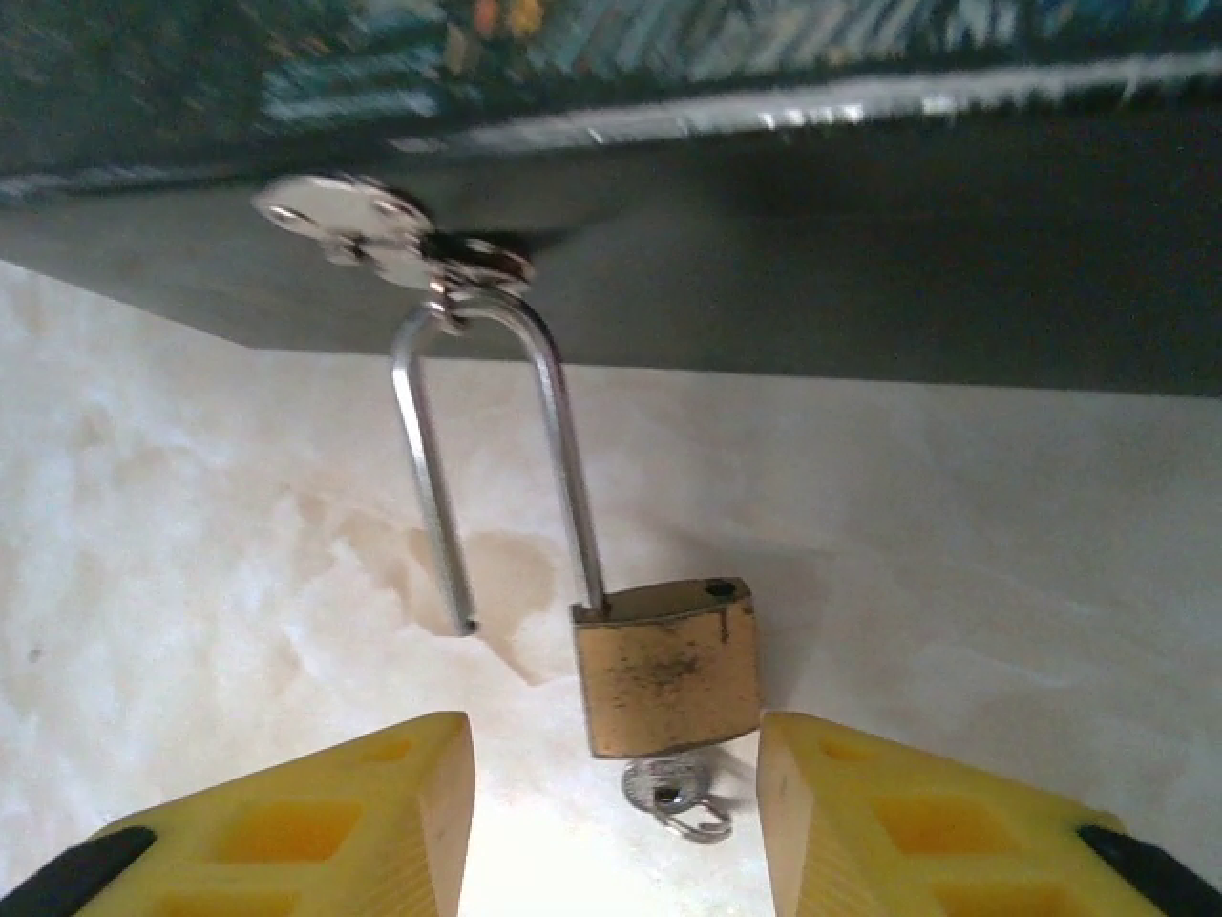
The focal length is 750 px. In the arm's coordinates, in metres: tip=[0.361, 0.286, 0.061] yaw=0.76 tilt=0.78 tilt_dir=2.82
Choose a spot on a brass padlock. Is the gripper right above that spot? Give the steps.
Brass padlock: pixel (665, 669)
Going straight down, the gripper lands at: (693, 723)
Offset right in the image: about -0.004 m
Offset up in the image: about 0.009 m
Image right, in the arm's axes = (cos(yaw), sin(yaw)) = (cos(0.76), sin(0.76)) = (0.725, 0.689)
Image up, in the arm's axes = (-sin(yaw), cos(yaw)) = (-0.689, 0.725)
Move = offset right * image right + offset up * image up = -0.004 * (0.725, 0.689) + 0.009 * (-0.689, 0.725) = (-0.009, 0.004) m
Goal = tip + move = (0.361, 0.286) + (-0.009, 0.004) = (0.352, 0.290) m
Length of the move = sqrt((-0.009)^2 + 0.004^2) = 0.010 m
Lined up (within 0.02 m)? 0.010 < 0.02, so yes
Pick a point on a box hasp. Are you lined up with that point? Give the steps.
Box hasp: pixel (363, 220)
Going straight down, the gripper lands at: (693, 723)
Offset right in the image: about -0.019 m
Offset up in the image: about 0.062 m
Image right, in the arm's axes = (cos(yaw), sin(yaw)) = (cos(0.76), sin(0.76)) = (0.725, 0.689)
Image up, in the arm's axes = (-sin(yaw), cos(yaw)) = (-0.689, 0.725)
Move = offset right * image right + offset up * image up = -0.019 * (0.725, 0.689) + 0.062 * (-0.689, 0.725) = (-0.056, 0.032) m
Goal = tip + move = (0.361, 0.286) + (-0.056, 0.032) = (0.305, 0.318) m
Length of the move = sqrt((-0.056)^2 + 0.032^2) = 0.064 m
Lined up (within 0.02 m)? 0.064 >= 0.02, so no
